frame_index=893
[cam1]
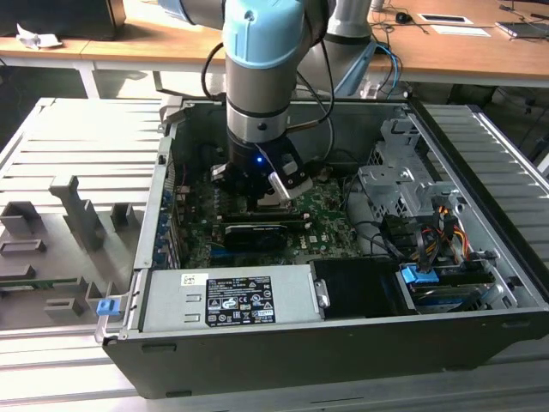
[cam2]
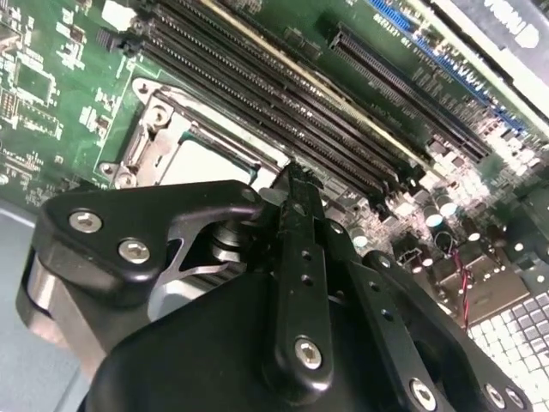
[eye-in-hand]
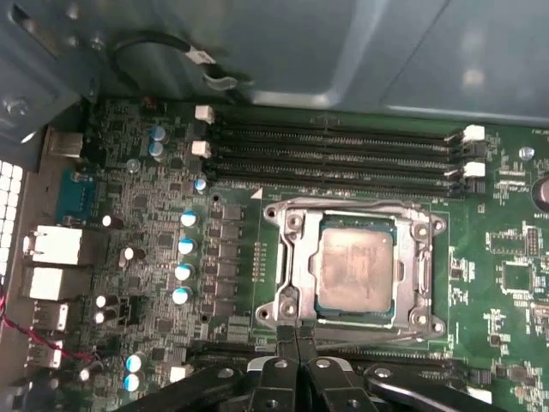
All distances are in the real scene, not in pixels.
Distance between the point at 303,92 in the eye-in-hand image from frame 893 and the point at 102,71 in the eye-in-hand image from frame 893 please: 10.5 cm
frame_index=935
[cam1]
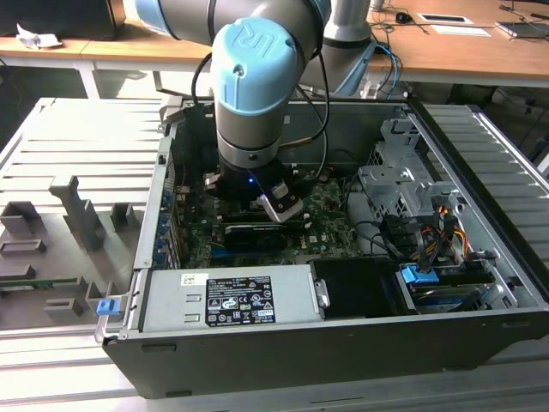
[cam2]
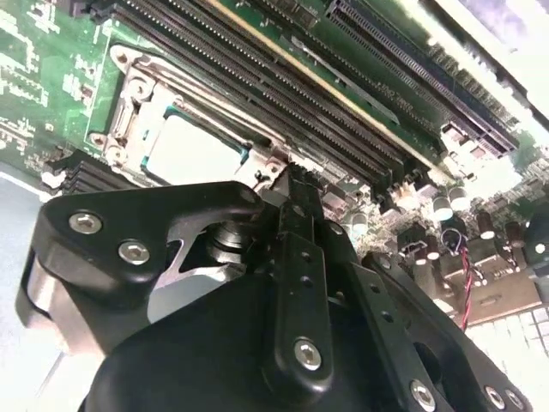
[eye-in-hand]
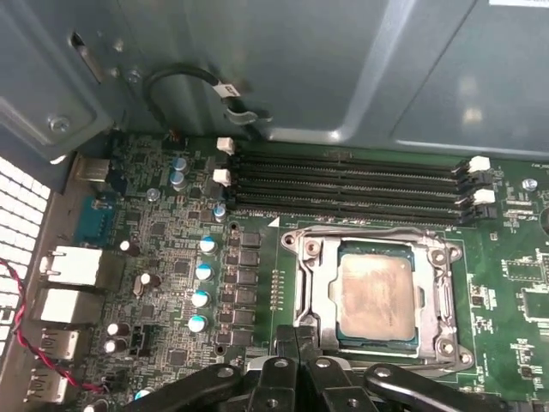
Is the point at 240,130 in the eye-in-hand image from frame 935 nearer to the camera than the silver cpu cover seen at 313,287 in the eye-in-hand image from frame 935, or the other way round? the silver cpu cover seen at 313,287 in the eye-in-hand image from frame 935
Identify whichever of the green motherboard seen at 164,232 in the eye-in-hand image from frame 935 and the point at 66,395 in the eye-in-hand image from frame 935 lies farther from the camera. the green motherboard seen at 164,232 in the eye-in-hand image from frame 935
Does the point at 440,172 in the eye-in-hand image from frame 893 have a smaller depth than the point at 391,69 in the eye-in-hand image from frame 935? no
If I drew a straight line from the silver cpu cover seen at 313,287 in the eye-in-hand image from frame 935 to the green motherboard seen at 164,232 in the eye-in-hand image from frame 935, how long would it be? 8.9 cm
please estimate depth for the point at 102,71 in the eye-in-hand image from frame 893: 16.5 cm
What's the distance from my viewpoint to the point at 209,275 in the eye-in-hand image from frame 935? 17.8 cm
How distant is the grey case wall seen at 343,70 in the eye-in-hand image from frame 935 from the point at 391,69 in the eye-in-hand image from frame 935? 2.2 cm
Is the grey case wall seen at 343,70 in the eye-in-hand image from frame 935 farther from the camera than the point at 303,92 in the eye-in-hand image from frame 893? no
